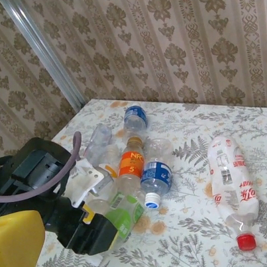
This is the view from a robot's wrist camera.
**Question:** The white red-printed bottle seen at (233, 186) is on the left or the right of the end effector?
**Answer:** Right.

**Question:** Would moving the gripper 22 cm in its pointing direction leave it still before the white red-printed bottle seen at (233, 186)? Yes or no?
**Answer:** yes

